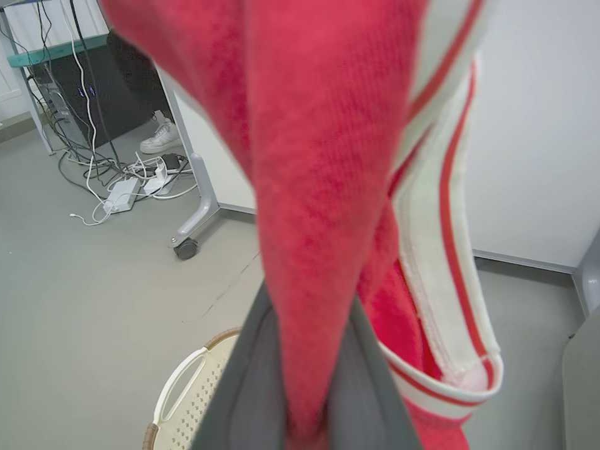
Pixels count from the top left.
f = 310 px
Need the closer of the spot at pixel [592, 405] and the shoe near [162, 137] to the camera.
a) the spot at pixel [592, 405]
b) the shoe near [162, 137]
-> a) the spot at pixel [592, 405]
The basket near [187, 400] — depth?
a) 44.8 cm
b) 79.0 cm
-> a) 44.8 cm
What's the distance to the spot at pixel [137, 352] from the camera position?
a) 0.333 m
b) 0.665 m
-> b) 0.665 m
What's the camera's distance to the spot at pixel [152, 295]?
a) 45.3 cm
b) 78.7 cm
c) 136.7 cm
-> b) 78.7 cm
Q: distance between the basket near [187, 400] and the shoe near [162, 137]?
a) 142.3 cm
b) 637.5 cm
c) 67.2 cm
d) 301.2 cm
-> a) 142.3 cm
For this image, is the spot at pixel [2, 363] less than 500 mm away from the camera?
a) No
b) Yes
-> a) No
